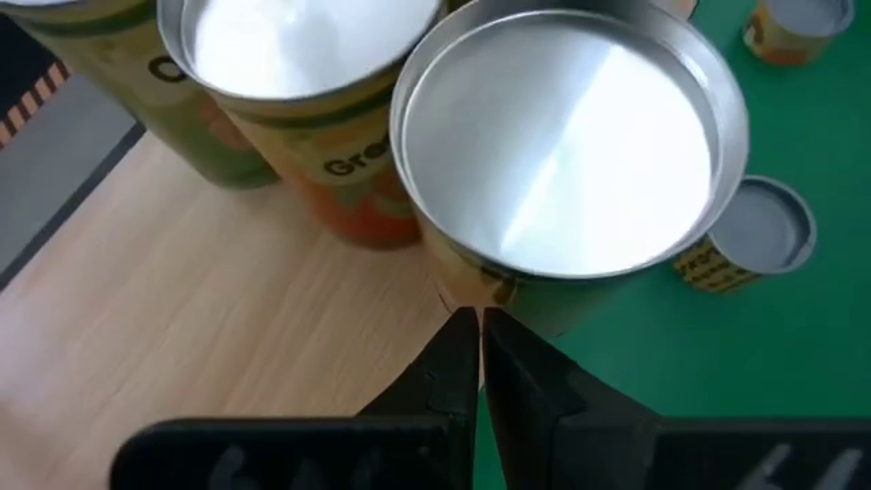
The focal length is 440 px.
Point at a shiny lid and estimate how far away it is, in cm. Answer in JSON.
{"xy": [270, 48], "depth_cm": 9.4}
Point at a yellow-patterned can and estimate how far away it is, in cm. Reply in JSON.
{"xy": [794, 26], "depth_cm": 34.2}
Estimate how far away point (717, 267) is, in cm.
27.3
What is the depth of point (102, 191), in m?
0.20
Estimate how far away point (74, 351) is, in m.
0.18
